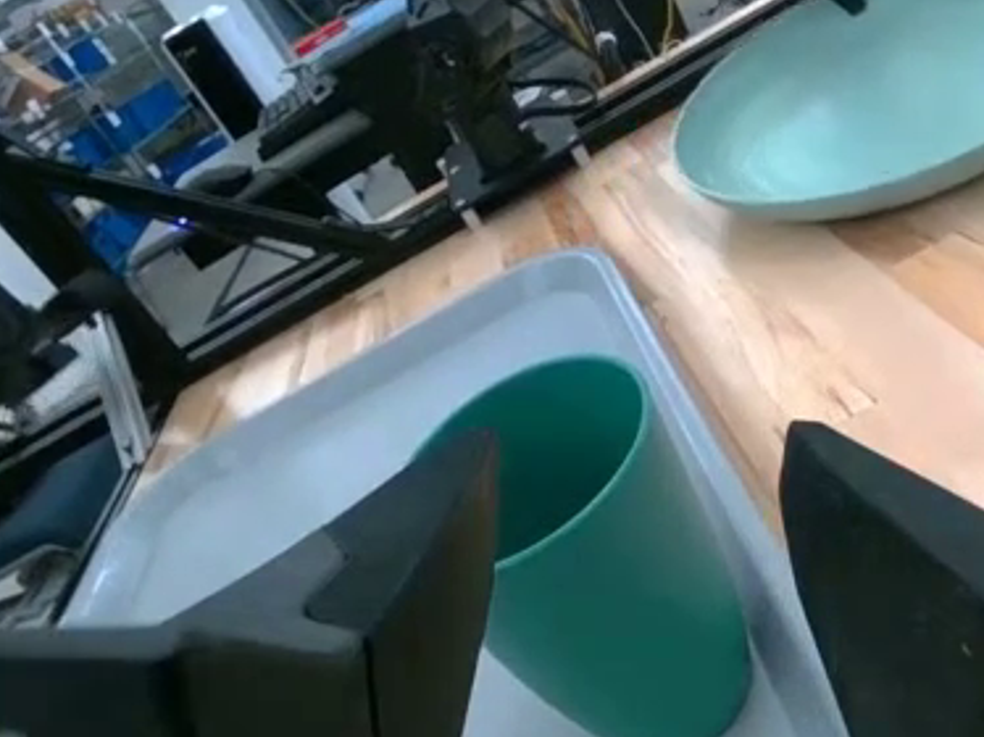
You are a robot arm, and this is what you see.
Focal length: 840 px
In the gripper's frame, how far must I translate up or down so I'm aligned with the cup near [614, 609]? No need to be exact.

9 centimeters down

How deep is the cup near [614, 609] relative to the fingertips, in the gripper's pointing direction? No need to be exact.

8 centimeters

